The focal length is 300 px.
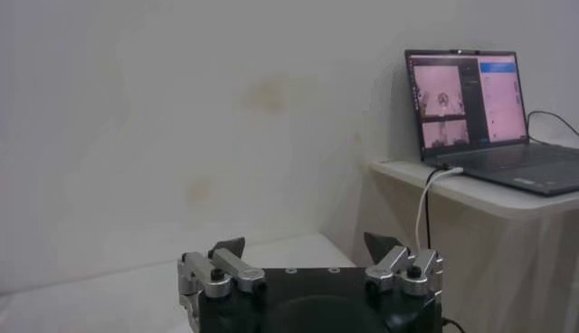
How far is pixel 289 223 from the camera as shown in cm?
71.7

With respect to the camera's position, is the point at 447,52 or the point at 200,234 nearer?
the point at 200,234

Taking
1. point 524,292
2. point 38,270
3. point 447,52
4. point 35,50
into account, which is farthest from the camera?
point 524,292

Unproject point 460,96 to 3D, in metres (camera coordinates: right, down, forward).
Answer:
(0.424, -0.189, 0.742)

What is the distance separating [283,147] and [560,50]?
0.965m

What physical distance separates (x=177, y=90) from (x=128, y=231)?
0.974ft

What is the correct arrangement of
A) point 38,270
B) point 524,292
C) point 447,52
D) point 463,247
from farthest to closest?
point 524,292, point 463,247, point 447,52, point 38,270

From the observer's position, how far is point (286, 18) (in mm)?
619

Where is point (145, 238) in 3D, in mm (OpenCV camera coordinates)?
(-300, 136, 607)

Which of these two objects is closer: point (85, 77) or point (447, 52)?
point (85, 77)

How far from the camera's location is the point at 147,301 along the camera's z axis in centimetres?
49.6

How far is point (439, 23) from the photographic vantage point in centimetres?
75.6

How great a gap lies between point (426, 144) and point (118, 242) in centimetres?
69.8

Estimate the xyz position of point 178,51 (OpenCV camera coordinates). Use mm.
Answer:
(-214, -228, 561)

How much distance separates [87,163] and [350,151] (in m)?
0.557

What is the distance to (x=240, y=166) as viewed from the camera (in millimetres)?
647

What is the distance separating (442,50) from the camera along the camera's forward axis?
2.408 feet

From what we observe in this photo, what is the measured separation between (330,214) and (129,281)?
458 millimetres

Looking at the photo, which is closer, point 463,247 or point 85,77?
point 85,77

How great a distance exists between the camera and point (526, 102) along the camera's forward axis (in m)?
0.923

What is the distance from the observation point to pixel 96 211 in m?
0.565

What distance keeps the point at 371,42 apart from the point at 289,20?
20.7 centimetres

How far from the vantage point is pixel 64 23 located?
49.2 centimetres
